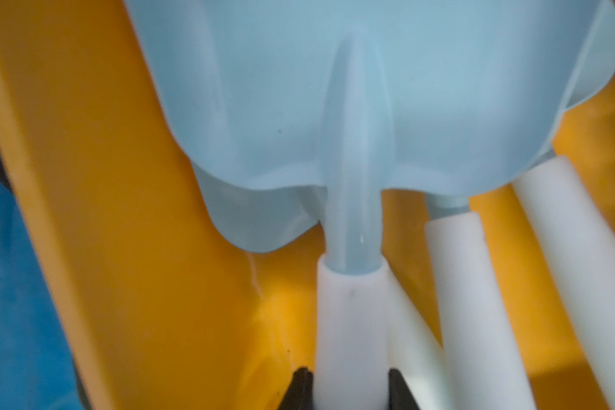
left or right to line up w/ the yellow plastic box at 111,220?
left
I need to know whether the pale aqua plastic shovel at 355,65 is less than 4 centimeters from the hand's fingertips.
no
